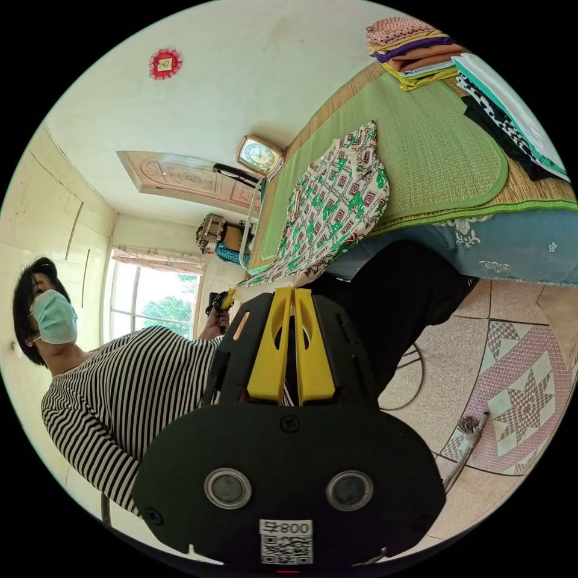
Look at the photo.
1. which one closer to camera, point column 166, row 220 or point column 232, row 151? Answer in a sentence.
Point column 232, row 151 is the nearer one.
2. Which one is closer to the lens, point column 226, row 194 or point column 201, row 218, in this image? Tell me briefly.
Point column 226, row 194, it seems.
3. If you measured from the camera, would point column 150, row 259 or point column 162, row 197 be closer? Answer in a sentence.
That's point column 162, row 197.
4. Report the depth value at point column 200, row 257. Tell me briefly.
3.0 m.
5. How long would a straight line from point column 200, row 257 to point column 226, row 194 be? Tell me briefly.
1.5 m
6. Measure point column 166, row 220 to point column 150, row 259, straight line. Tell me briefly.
Around 0.8 m, point to point.
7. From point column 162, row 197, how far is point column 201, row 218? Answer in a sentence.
They're about 0.8 m apart.
